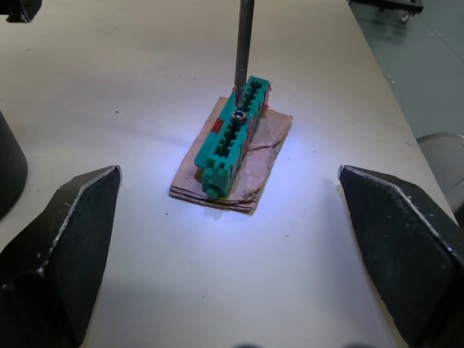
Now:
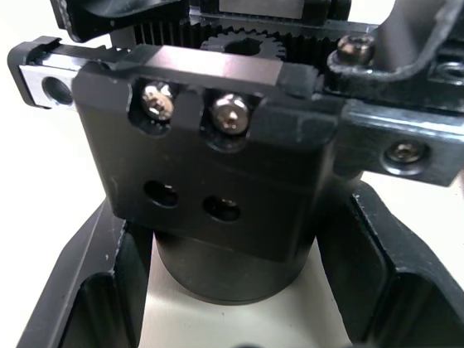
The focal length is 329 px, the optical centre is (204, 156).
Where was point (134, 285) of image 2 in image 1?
on the gripper
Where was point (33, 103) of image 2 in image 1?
out of view
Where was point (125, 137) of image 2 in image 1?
out of view
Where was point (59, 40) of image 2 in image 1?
out of view
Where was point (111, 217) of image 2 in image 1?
on the gripper
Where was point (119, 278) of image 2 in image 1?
on the gripper
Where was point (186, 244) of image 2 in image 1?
on the gripper
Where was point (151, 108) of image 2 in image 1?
out of view
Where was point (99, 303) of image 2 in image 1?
on the gripper
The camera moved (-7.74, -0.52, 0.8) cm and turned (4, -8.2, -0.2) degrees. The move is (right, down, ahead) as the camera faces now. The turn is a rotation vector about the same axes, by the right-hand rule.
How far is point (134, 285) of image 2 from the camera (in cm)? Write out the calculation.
Match in image 1: it moves with the camera, so can't triangulate
Depth: about 6.9 cm
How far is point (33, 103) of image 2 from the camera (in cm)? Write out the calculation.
Match in image 1: out of view, so can't triangulate
Depth: about 6.6 cm
